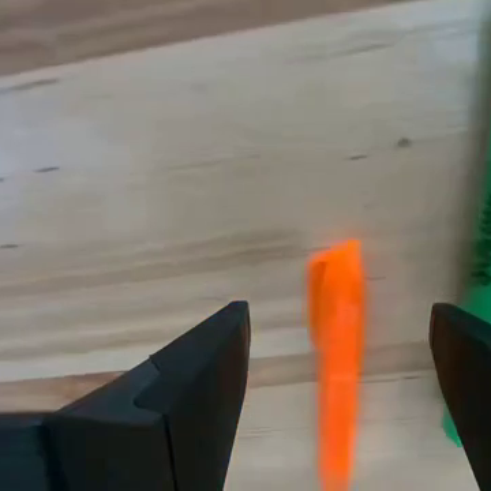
The TCP must translate sideways to align with the lone orange marker at (336, 347), by 0.3 centimetres to the left.
